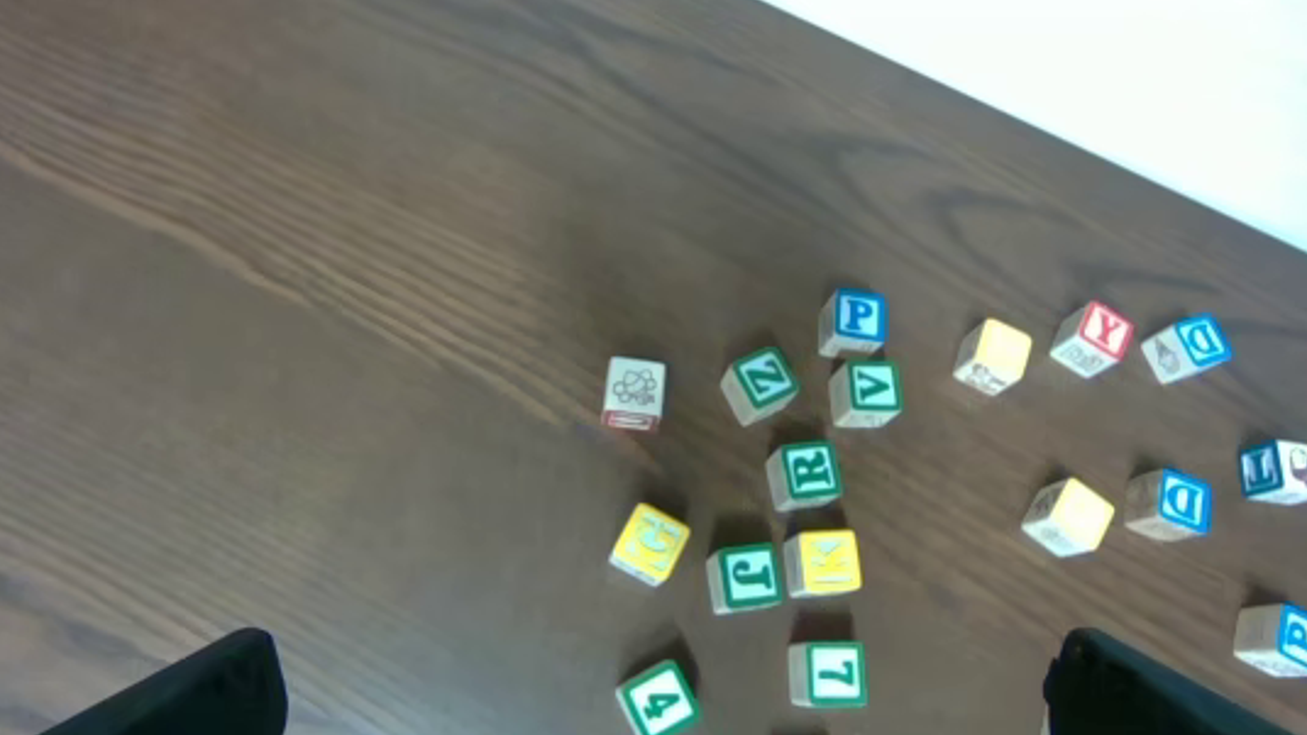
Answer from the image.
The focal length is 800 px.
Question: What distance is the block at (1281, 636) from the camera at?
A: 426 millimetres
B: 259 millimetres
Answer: A

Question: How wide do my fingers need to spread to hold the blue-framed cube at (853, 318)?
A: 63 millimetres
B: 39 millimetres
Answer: B

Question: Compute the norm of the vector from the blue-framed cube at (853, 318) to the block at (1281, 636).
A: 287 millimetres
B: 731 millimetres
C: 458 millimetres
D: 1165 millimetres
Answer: A

